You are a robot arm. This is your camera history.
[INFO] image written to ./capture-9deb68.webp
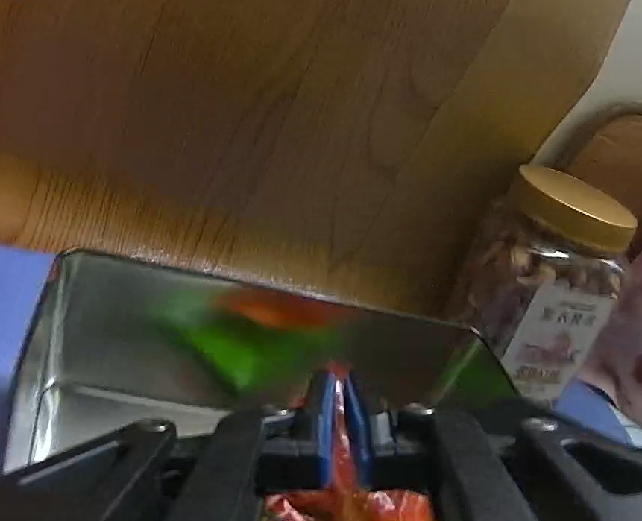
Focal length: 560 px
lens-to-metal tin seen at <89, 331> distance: 22.6 cm
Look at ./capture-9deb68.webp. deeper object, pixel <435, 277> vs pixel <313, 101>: pixel <435, 277>
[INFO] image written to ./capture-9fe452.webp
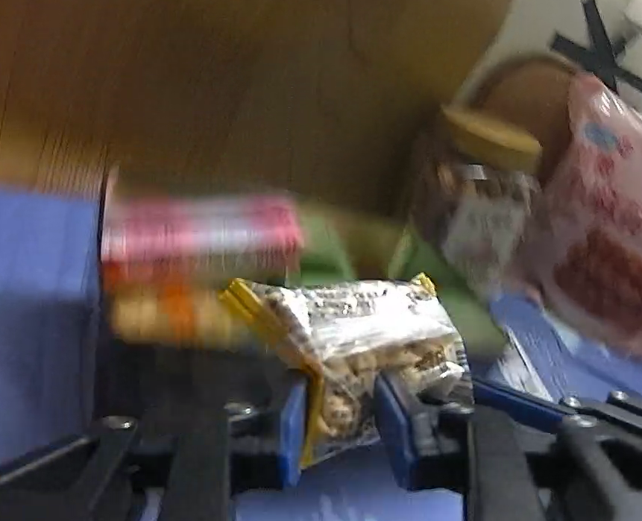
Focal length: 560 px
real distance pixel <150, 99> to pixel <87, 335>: 19.0 cm
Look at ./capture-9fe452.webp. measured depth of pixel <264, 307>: 15.3 cm
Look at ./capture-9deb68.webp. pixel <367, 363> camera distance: 27.3 cm
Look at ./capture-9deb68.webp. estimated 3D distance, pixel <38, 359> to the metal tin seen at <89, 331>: 6.0 cm
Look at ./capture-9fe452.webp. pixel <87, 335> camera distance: 28.0 cm
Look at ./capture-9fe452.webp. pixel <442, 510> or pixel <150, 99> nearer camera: pixel <442, 510>
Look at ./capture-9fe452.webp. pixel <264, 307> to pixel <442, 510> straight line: 19.2 cm
